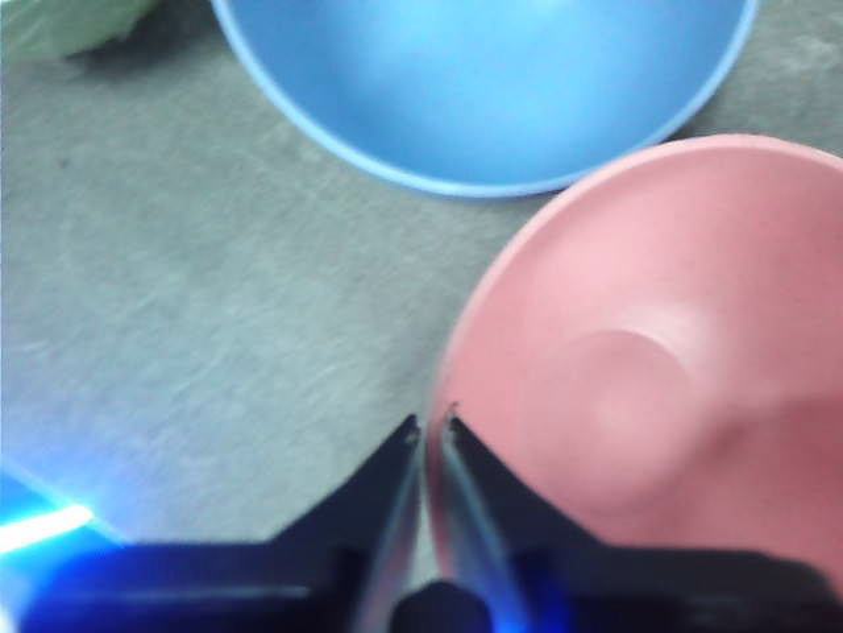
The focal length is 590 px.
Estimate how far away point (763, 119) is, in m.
0.234
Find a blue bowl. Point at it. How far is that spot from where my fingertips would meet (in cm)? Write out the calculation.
Where the fingertips would meet: pixel (431, 429), depth ≈ 13.4 cm
Blue bowl: pixel (455, 98), depth ≈ 21.4 cm
Forward = object depth − fingertip depth = 21.4 − 13.4 = 8.0 cm
Right of the fingertips ≈ 0.8 cm
Down from the fingertips ≈ -10.4 cm
Total distance = √(forward² + right² + down²) = √(8.0² + 0.8² + (-10.4)²) = 13.1 cm
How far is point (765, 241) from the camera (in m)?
0.146
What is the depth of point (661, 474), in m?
0.170
